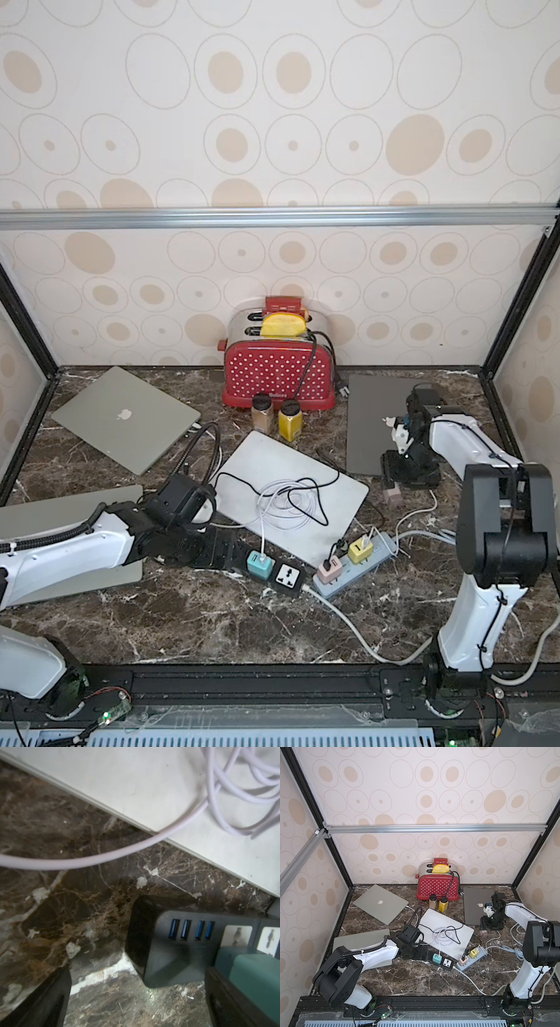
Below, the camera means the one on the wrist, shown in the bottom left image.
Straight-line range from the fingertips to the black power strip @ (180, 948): 3.1 cm.
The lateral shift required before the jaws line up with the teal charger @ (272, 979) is 7.5 cm to the right.
